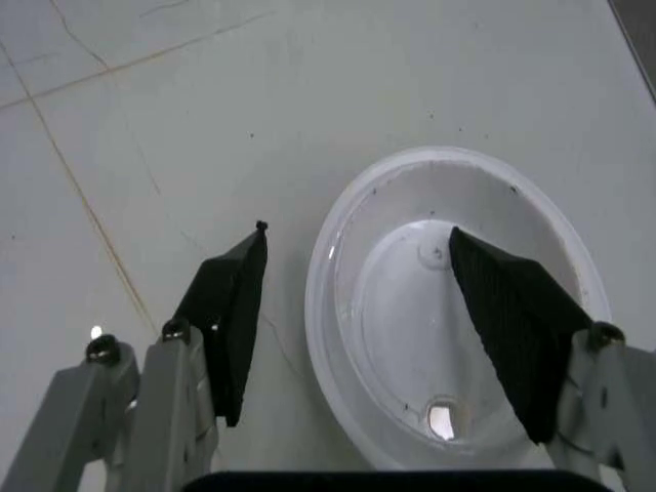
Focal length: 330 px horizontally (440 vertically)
Q1. What is the depth value of the white lid near (x=451, y=306)?
1) 66 millimetres
2) 94 millimetres
3) 133 millimetres
A1. 3) 133 millimetres

Q2. the depth at the surface at (x=295, y=460)?
1) 57 millimetres
2) 216 millimetres
3) 111 millimetres
A2. 3) 111 millimetres

Q3. Estimate the camera's range to the surface at (x=468, y=82).
1) 46 millimetres
2) 162 millimetres
3) 86 millimetres
4) 25 millimetres
A3. 2) 162 millimetres

Q4. Can you tell how much farther the camera is from the surface at (x=399, y=64) than from the surface at (x=532, y=333)?
1) 84 millimetres
2) 147 millimetres
A4. 1) 84 millimetres

